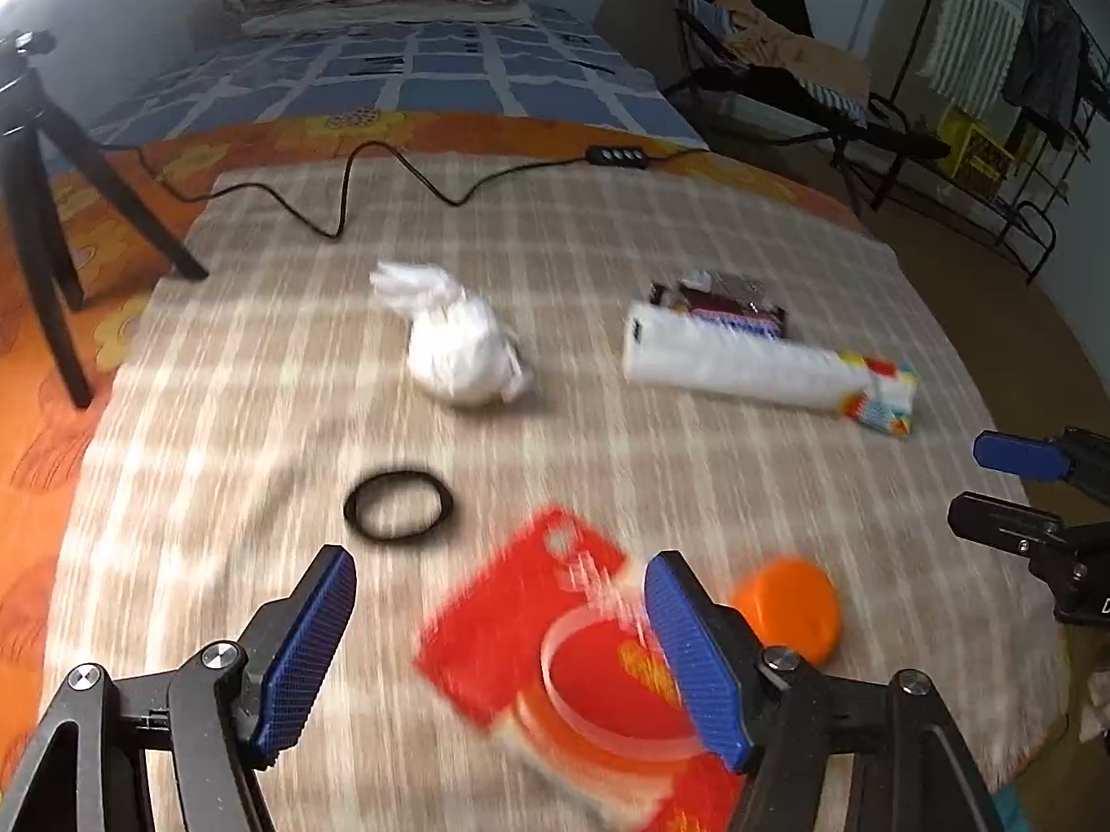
From the viewpoint of someone looking back toward the camera, is the white crumpled wad at (x=460, y=343) right of the long white wrapper at (x=754, y=371)?
[A] no [B] yes

B

A point further along the ray from the white crumpled wad at (x=460, y=343) past the orange cap at (x=791, y=617) lies on which side of the orange cap at (x=791, y=617), right or left?
[A] left [B] right

B

Adding atmospheric haze in post, where far objects fade toward gray, which of the long white wrapper at (x=754, y=371) or the orange cap at (x=791, y=617) would keep more of its original color?
[A] the orange cap [B] the long white wrapper

A

If I pad the canvas so the long white wrapper at (x=754, y=371) ends up centred, which side needs no padding, left or right?
[A] left [B] right

A

In a depth visualization where nearer surfaces are drawn brighter, which would appear brighter, the orange cap at (x=791, y=617) or the long white wrapper at (x=754, y=371)?
[A] the long white wrapper [B] the orange cap

B

To tow the checked cloth at (x=233, y=418) toward the nearer side edge of the picture, do you pull it right?
[A] no [B] yes

A

